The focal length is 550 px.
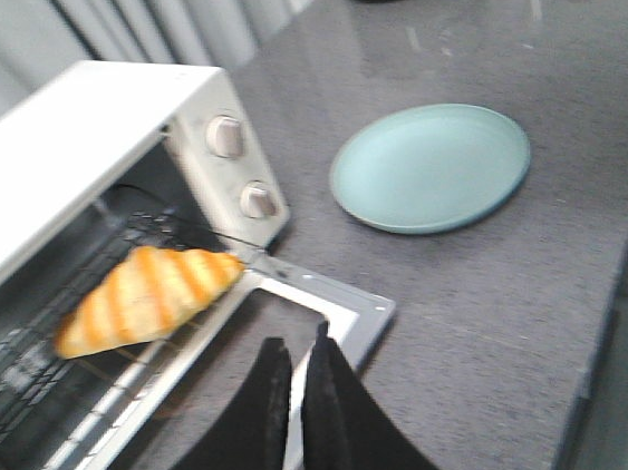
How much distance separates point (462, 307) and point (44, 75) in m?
0.60

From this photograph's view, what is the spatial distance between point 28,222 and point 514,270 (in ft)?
1.24

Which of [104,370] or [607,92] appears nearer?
[104,370]

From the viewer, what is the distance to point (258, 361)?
0.10m

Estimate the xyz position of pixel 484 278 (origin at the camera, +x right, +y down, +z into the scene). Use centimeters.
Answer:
(14.6, 3.8, 47.8)

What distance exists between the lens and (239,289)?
496mm

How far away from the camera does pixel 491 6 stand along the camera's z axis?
0.82 metres

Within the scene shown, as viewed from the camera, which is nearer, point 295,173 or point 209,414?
point 209,414

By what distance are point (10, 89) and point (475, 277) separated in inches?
22.13

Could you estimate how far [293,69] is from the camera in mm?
868

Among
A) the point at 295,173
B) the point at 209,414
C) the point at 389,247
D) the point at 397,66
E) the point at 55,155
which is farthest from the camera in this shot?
the point at 397,66

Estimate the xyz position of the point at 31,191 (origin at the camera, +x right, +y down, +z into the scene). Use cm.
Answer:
(-20.1, -3.1, 38.8)

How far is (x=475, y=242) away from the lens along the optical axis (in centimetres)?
50.9

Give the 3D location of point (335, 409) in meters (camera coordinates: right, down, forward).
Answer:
(0.003, 0.026, 0.084)

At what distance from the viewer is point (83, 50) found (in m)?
0.74

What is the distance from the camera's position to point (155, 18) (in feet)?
2.71

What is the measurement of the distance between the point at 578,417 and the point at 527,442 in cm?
4.6

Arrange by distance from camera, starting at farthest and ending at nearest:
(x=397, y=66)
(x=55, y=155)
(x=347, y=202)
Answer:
(x=397, y=66), (x=347, y=202), (x=55, y=155)

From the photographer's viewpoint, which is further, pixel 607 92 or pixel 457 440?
pixel 607 92

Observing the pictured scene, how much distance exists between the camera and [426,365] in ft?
1.43

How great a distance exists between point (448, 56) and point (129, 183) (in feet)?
1.53

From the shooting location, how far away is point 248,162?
19.63 inches

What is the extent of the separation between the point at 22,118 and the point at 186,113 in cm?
17.5
